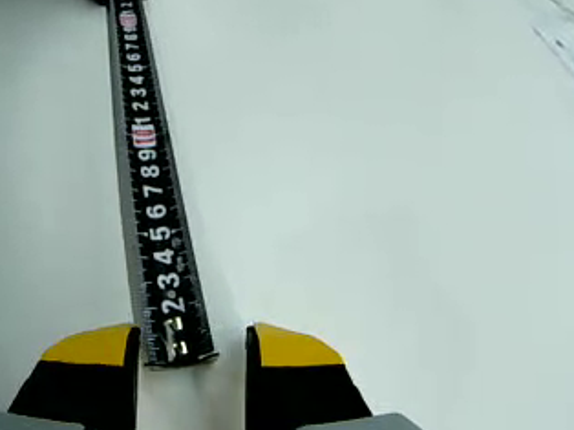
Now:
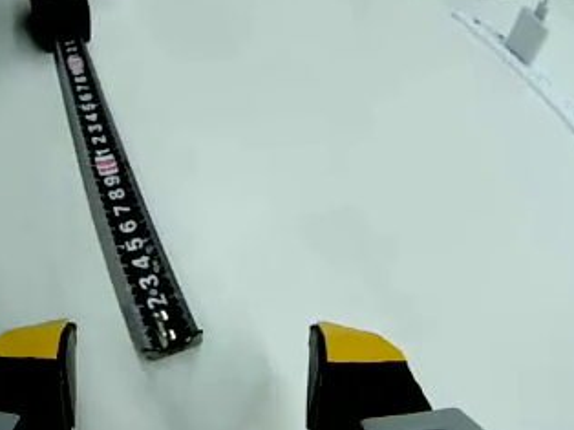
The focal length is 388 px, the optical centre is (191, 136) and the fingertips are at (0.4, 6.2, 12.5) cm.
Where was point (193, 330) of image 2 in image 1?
[208, 346]
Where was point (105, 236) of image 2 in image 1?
[128, 217]
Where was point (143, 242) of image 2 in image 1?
[170, 233]
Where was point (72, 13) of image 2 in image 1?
out of view
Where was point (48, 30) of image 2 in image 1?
out of view
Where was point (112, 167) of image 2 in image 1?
[150, 139]
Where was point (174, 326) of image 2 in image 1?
[187, 338]
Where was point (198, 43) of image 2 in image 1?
[264, 14]
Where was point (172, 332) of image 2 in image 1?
[184, 344]
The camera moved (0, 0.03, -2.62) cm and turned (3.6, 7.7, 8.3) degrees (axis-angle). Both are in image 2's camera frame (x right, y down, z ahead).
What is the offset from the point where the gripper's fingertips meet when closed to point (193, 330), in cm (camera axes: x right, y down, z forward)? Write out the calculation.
In image 1: (208, 346)
Lens distortion: noticeable, but triangulation still works here
With the camera's turn undone = (208, 346) rotated by (-3.6, -7.7, -8.3) degrees = (189, 377)
Disparity in y = 377 - 330 = 47 px
Pixels from centre = 377 - 136 = 241 px
Depth = (focal length * move down - pixels from centre * move ahead) / disparity = (388 * 0.03 - 241 * (-2.62)) / 47 = (11.64 - (-631.42)) / 47 = 643.06 / 47 = 13.7 cm
Right of the camera: about 0.1 cm
Down from the camera: about 7.5 cm
Offset = (right, down, depth) - fingertips = (0.1, 7.5, 13.7) - (0.4, 6.2, 12.5) = (-0.3, 1.3, 1.2) cm
Between the fingers? maybe
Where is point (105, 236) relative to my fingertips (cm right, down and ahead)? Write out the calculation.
In image 1: (128, 217)
Lens distortion: too large to triangulate
Depth: about 18.3 cm
Right of the camera: about -4.2 cm
Down from the camera: about 4.9 cm
Offset = (right, down, depth) - fingertips = (-4.2, 4.9, 18.3) - (0.4, 6.2, 12.5) = (-4.6, -1.3, 5.8) cm
Between the fingers? no
